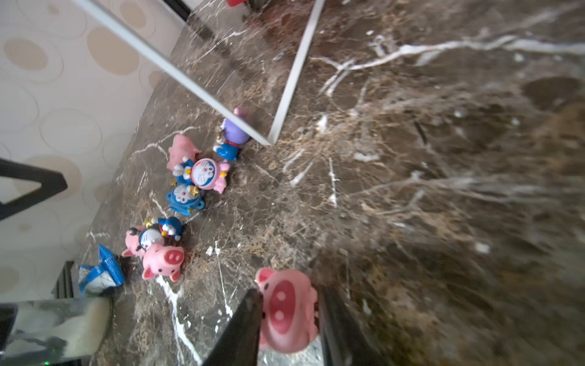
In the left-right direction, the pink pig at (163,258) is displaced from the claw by one hundred twenty millimetres left.
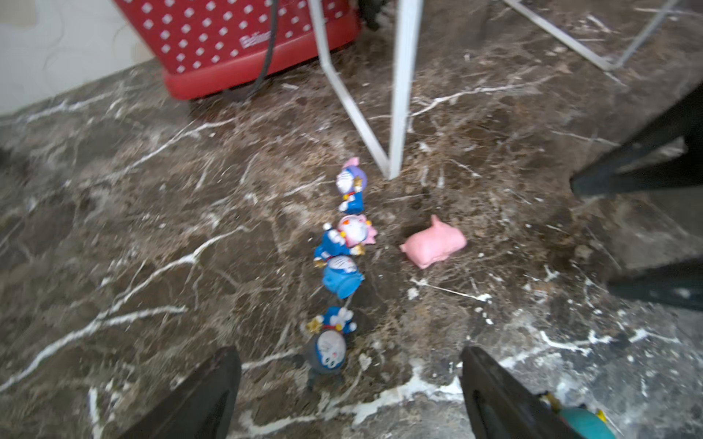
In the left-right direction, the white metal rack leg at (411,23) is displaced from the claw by thirty-four millimetres right.
